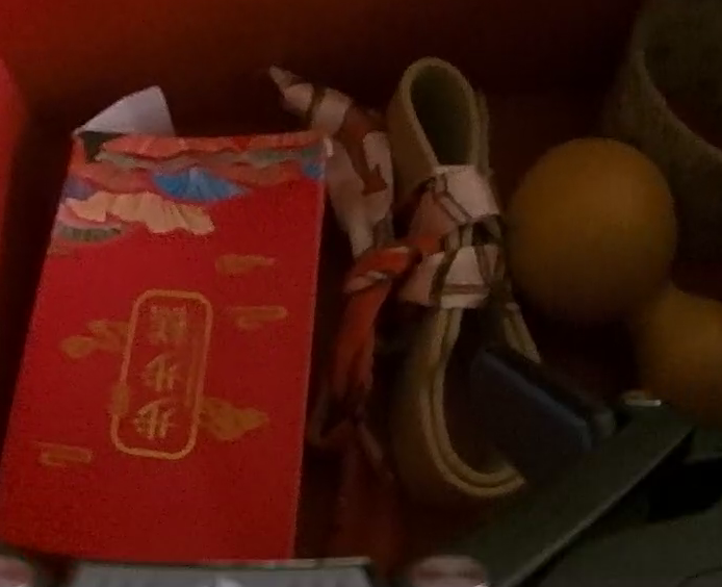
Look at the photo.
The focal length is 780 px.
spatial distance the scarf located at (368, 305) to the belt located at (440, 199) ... 36 mm
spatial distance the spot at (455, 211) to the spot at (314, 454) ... 78 mm
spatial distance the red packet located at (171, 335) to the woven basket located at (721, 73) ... 216 mm
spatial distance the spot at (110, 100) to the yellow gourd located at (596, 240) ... 167 mm
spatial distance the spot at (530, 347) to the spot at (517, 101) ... 107 mm
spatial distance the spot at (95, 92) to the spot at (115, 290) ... 82 mm
